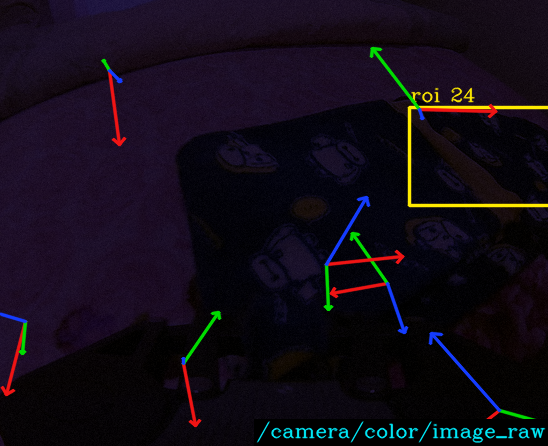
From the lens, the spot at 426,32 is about 69.6cm away.
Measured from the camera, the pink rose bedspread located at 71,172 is 32.9cm away.
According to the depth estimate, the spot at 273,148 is 26.7cm from the camera.
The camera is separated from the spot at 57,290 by 21.9cm.
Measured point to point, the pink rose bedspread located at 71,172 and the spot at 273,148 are 27.6cm apart.
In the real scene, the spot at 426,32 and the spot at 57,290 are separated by 103.8cm, point to point.
